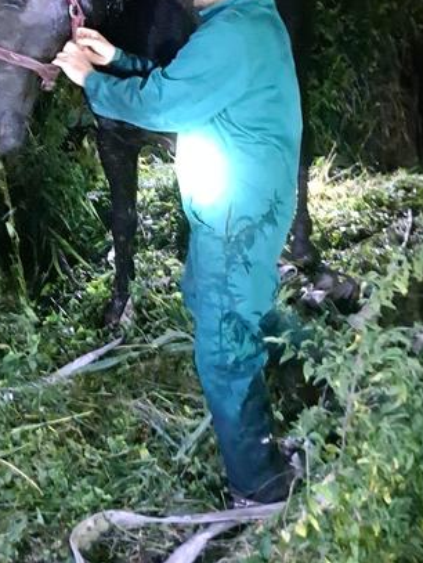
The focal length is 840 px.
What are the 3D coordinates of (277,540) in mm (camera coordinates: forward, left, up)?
(2692, -188, -763)

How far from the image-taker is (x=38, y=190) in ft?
15.5

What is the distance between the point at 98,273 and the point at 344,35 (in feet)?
8.12

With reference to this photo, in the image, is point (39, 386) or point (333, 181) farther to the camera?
point (333, 181)

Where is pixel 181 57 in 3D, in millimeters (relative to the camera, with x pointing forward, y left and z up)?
(2558, 90, 698)

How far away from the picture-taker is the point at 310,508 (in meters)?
2.51

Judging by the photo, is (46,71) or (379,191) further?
(379,191)

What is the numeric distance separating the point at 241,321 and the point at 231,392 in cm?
27

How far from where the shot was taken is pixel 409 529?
250 centimetres

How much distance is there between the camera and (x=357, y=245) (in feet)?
15.6

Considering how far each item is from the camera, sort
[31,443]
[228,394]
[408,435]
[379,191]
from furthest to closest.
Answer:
[379,191]
[31,443]
[228,394]
[408,435]

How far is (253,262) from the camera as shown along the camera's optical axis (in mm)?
2728

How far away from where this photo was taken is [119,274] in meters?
4.08

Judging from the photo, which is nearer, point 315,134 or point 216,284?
point 216,284

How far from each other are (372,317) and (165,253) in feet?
6.93

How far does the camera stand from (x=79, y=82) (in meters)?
2.69

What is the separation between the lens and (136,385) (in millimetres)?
3803

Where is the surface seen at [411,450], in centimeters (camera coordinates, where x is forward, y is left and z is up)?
(244, -54, -45)

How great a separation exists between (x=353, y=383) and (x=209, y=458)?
0.98 m

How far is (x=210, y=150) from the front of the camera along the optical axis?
8.79ft

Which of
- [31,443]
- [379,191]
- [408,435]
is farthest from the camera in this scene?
[379,191]

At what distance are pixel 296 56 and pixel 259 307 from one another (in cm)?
191

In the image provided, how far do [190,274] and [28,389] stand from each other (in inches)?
44.3
